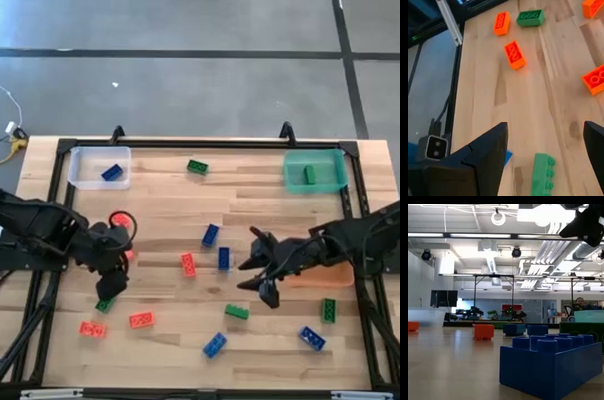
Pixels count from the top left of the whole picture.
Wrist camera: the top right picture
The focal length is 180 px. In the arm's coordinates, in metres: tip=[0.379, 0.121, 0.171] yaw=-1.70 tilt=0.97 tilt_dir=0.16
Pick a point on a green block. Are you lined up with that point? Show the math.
Green block: pixel (542, 173)
Where the gripper would land if lowered vertically: (587, 172)
Gap right in the image ≈ -0.058 m
Gap up in the image ≈ -0.003 m
Image right, in the arm's axes = (cos(yaw), sin(yaw)) = (cos(-1.70), sin(-1.70)) = (-0.129, -0.992)
Image up, in the arm's axes = (-sin(yaw), cos(yaw)) = (0.992, -0.129)
Move = gap right · image right + gap up · image up = -0.058 · (-0.129, -0.992) + (-0.003) · (0.992, -0.129) = (0.005, 0.058) m
Target = tip + move = (0.379, 0.121) + (0.005, 0.058) = (0.384, 0.179) m
Distance to move = √(0.005² + 0.058²) = 0.058 m
Lined up (within 0.02 m)? 0.058 ≥ 0.02, so no
